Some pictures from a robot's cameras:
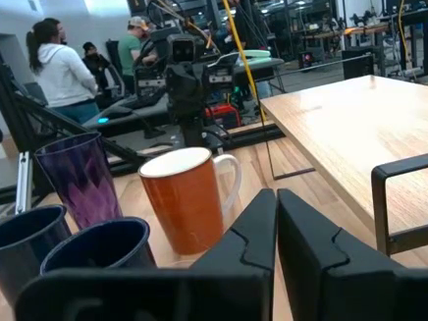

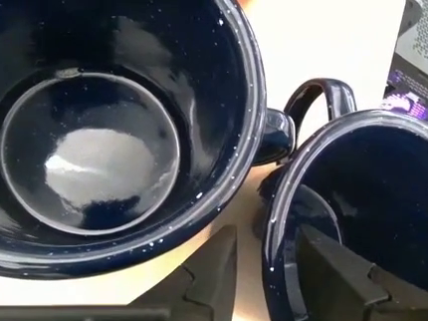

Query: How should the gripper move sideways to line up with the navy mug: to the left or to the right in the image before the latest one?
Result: left
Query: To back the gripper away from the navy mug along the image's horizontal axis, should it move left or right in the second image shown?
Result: left
